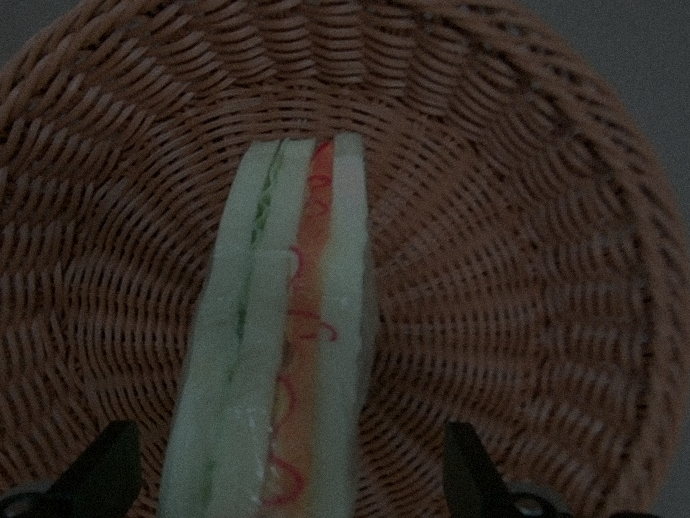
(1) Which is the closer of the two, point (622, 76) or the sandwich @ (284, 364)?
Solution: Of the two, point (622, 76) and the sandwich @ (284, 364), the one nearest the camera is the sandwich @ (284, 364).
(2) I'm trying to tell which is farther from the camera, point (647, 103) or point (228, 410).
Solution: Seen from the camera, of point (647, 103) and point (228, 410) the further one is point (647, 103).
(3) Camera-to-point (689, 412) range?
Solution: The image puts point (689, 412) at a depth of 25.0 cm.
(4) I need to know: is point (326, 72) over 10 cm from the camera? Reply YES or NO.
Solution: YES
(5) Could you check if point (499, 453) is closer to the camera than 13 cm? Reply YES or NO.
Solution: NO
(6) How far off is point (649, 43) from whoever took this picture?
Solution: The depth at point (649, 43) is 22.8 cm.
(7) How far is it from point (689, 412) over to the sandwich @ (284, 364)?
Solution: Going straight from point (689, 412) to the sandwich @ (284, 364) covers 21.7 cm.
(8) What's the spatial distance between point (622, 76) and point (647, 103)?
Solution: Point (622, 76) and point (647, 103) sit about 1.7 cm from each other.
